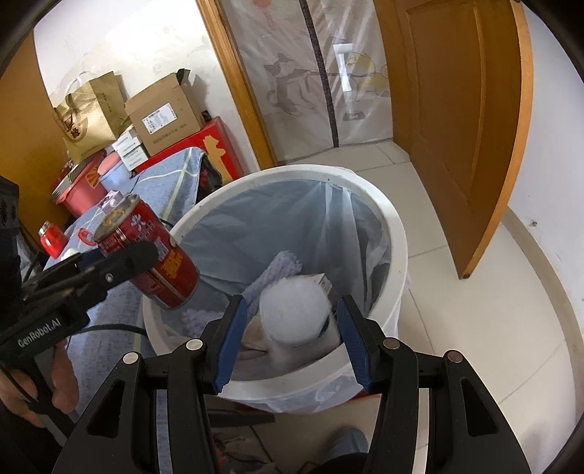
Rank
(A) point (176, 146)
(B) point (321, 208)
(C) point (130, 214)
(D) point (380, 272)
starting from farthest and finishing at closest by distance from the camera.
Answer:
(A) point (176, 146), (B) point (321, 208), (D) point (380, 272), (C) point (130, 214)

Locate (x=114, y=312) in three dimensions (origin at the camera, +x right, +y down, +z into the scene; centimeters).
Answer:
(-18.5, 7.0, 17.6)

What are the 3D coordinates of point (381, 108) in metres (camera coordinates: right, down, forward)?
(0.551, -0.829, 1.089)

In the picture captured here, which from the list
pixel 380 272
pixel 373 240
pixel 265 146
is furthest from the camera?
pixel 265 146

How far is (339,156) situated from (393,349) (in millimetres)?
1333

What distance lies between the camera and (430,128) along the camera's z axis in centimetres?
68.2

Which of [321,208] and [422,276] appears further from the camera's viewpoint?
[422,276]

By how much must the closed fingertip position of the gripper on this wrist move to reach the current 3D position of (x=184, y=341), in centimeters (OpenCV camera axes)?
(-9.2, 4.6, 3.6)

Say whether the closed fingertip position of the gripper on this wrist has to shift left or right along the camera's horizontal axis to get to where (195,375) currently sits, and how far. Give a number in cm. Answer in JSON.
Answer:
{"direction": "left", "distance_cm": 3.3}

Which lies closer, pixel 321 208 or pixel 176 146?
pixel 321 208

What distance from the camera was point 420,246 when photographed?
0.722 metres

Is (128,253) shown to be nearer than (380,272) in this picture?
Yes

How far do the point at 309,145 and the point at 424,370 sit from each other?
138.2cm

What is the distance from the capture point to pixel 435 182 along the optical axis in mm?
753

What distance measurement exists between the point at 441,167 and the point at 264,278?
0.789m

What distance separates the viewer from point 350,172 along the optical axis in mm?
232

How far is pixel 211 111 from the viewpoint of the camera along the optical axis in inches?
31.40

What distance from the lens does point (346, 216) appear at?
229mm

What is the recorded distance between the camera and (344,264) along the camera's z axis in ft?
0.852

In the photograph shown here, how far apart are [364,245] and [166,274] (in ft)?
0.591

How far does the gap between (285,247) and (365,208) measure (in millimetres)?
131

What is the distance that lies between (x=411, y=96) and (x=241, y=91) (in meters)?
0.777

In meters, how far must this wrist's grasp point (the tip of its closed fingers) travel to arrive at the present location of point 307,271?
0.166

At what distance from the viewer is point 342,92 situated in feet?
3.347

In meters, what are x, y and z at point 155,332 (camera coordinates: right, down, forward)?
(-0.109, 0.071, 0.149)

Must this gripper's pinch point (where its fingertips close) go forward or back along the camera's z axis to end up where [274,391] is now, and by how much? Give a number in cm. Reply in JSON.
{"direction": "back", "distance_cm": 2.5}

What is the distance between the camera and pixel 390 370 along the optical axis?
0.206 ft
